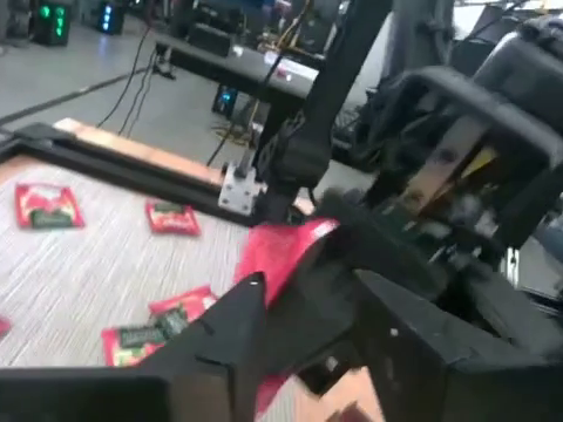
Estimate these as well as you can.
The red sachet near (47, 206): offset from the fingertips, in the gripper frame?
left 26.7 cm; down 8.3 cm; forward 31.2 cm
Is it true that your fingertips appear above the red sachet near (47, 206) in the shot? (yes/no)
no
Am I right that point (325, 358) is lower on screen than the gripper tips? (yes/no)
yes
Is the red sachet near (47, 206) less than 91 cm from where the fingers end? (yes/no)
yes
